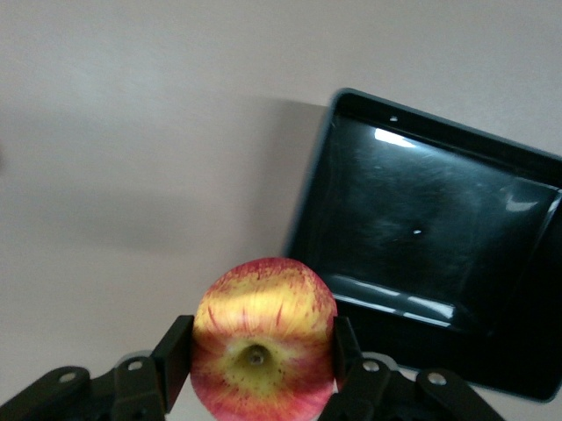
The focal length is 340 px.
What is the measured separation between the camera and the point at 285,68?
36.4 cm

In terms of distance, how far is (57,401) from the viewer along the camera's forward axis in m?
0.094

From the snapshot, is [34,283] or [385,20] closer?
[385,20]

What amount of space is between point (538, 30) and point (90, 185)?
0.519 meters

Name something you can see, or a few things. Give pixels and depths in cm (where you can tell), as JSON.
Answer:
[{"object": "apple", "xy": [262, 333], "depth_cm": 13.2}, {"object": "box", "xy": [311, 201]}]

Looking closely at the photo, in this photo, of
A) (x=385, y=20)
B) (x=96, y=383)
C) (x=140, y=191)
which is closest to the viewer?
(x=96, y=383)

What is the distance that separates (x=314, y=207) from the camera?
15.78 inches

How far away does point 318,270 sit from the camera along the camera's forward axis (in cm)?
42.1

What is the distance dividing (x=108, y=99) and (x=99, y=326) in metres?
0.287

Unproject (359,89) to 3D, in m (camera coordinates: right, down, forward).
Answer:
(0.082, -0.136, 0.369)

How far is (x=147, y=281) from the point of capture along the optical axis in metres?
0.426

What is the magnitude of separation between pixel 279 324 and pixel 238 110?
11.55 inches

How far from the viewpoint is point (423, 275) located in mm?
422

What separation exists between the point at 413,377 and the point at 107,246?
0.427m

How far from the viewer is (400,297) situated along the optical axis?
43.0 cm

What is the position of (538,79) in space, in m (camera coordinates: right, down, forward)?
(0.277, -0.147, 0.366)

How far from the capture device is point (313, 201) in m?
0.399

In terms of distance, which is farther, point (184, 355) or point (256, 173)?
point (256, 173)
